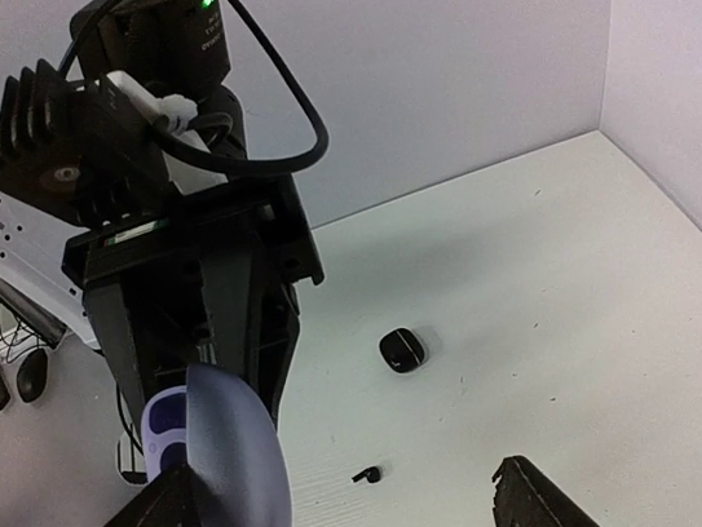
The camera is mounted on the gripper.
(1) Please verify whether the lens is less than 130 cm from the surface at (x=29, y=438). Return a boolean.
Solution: true
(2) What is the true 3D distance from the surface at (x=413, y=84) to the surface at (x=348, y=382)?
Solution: about 39.9 cm
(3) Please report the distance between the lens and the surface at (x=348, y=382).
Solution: about 52.4 cm
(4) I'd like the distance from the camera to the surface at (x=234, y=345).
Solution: about 13.4 cm
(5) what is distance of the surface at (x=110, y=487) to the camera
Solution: about 48.4 cm
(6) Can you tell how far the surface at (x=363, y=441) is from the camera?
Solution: about 47.3 cm
